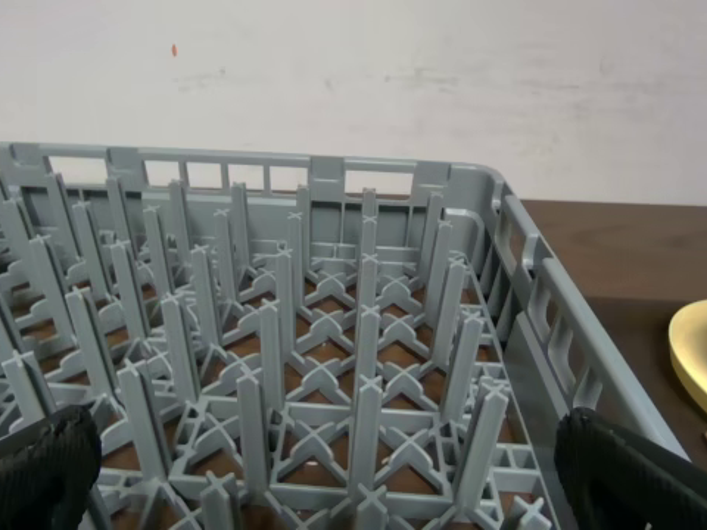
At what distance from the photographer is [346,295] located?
395mm

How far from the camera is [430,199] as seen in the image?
0.413 meters

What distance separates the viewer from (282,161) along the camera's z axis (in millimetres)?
425

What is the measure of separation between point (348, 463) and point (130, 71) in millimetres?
502

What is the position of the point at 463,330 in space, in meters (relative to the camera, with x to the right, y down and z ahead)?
(0.056, 0.034, 0.252)

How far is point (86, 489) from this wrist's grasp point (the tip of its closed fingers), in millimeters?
49

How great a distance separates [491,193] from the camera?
15.91 inches

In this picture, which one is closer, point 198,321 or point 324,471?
point 324,471

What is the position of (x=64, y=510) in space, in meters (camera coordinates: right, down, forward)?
(-0.054, 0.046, 0.085)

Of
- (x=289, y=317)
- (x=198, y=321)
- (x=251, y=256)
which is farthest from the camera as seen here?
(x=251, y=256)

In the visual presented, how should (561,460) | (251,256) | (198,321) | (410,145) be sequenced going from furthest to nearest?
(410,145) → (251,256) → (198,321) → (561,460)

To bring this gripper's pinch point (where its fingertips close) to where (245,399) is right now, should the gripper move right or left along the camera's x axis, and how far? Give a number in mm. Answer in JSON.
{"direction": "left", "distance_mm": 41}

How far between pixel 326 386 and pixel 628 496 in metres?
0.238

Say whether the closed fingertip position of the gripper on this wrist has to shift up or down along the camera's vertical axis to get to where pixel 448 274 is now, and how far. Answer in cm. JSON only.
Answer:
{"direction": "up", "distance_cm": 2.8}

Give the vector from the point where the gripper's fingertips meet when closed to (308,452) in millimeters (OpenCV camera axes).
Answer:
(-18, 69, 165)

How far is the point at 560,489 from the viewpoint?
244mm

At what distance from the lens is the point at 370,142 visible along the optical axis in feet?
1.891

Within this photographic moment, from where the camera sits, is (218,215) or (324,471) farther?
(218,215)

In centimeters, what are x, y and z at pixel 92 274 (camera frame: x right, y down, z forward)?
(-20.9, 0.8, 36.8)

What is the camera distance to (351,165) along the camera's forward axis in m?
0.426

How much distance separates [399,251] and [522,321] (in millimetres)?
166

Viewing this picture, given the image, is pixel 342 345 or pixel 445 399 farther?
pixel 342 345

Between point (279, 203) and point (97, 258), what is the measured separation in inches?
6.36

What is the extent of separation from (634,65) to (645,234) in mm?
185

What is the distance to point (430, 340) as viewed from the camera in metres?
0.365

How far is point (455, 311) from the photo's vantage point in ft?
1.019

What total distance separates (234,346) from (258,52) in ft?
1.138
